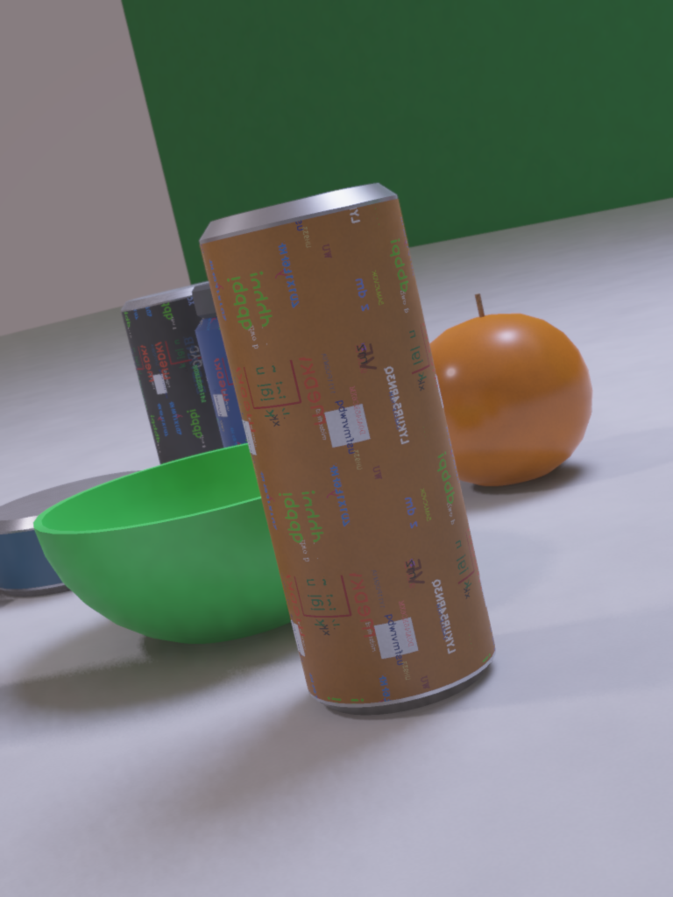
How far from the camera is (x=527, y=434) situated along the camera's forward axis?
0.55m

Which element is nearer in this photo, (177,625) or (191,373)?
(177,625)

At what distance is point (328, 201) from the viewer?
0.33m

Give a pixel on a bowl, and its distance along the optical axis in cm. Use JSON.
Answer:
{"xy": [175, 558], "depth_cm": 41.0}

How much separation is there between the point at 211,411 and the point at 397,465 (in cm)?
43.2

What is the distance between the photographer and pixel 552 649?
0.37m

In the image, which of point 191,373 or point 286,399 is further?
point 191,373

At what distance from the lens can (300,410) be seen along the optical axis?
334 millimetres

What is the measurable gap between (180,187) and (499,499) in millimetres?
5033

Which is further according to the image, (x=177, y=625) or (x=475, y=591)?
(x=177, y=625)

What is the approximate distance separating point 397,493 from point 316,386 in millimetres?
34

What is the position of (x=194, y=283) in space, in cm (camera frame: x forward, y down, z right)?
(556.1, -68.5, -59.1)

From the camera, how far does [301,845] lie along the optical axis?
0.29 meters

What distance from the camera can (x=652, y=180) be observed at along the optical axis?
3423 mm

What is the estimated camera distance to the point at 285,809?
1.006ft

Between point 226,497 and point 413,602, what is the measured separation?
19.5 centimetres

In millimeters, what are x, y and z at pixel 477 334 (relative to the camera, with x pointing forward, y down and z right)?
(559, -48, 59)

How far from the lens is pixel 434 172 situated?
4113 millimetres
